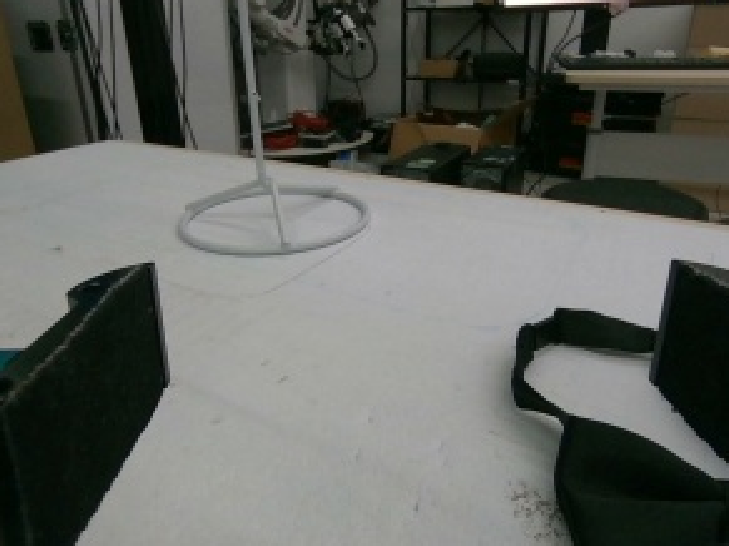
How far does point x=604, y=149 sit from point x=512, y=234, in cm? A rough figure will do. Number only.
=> 159
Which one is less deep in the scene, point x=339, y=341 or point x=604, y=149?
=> point x=339, y=341
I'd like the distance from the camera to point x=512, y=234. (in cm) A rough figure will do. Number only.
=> 36
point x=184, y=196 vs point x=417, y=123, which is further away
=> point x=417, y=123
